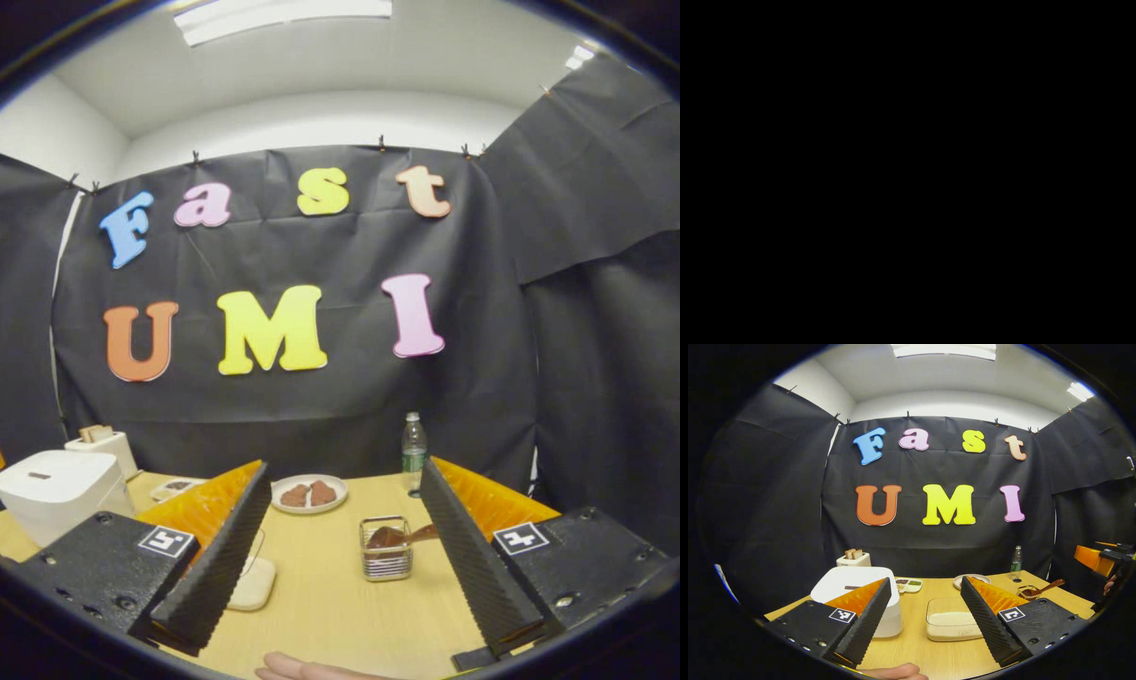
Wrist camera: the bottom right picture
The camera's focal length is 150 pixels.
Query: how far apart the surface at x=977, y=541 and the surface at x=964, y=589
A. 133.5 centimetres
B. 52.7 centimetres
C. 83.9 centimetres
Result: C.
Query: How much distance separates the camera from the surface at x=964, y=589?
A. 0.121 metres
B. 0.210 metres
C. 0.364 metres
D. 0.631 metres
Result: A.
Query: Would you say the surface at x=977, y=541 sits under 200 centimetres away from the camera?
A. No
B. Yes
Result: B.
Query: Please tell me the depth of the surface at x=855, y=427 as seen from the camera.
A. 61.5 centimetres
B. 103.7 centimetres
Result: B.
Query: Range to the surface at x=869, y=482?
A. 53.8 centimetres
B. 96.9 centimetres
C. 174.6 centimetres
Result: B.
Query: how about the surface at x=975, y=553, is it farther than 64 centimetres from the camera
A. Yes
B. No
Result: A.
